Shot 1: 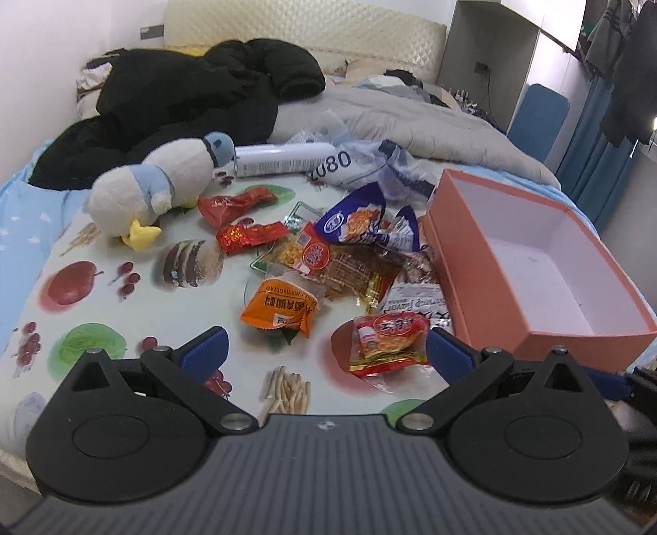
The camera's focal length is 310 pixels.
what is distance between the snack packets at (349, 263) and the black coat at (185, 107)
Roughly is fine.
About 19 inches
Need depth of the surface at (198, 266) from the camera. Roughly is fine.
About 15 inches
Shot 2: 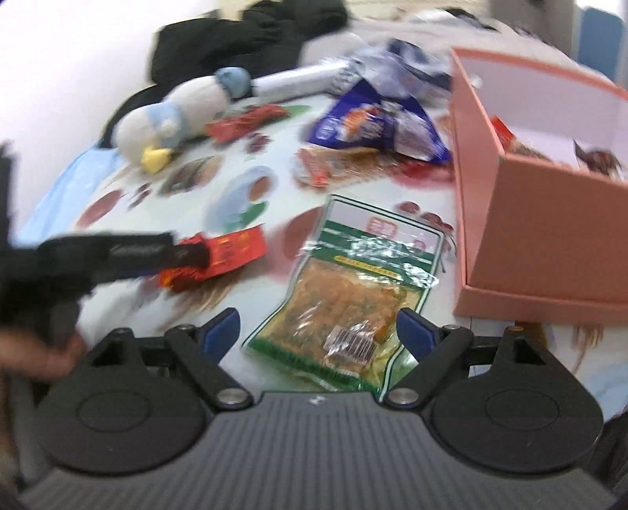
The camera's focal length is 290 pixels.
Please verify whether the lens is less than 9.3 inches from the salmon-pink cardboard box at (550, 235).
Yes
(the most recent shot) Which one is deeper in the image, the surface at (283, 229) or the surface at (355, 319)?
The surface at (283, 229)
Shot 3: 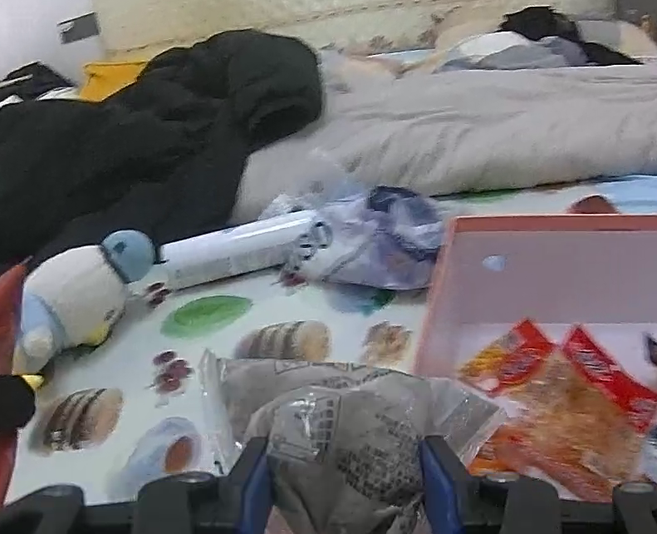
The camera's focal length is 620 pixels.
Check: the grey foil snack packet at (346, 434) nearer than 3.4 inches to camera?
No
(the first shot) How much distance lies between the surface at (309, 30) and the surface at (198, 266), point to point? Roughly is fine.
About 69 inches
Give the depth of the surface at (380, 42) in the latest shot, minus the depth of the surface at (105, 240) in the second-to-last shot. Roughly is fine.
72 inches
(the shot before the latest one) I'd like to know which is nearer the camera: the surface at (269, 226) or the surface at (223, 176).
The surface at (269, 226)
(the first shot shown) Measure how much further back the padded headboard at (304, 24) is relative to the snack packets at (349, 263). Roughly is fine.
About 41 inches
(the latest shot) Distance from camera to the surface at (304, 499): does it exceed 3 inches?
Yes
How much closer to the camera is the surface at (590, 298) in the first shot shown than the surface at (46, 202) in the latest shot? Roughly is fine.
17 inches
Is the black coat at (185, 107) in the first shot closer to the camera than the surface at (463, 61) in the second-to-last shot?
No
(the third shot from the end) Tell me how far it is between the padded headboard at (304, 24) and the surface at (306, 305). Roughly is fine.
About 72 inches
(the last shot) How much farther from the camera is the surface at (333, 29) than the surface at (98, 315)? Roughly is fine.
About 51 inches
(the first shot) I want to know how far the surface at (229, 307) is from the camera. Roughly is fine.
About 13 inches
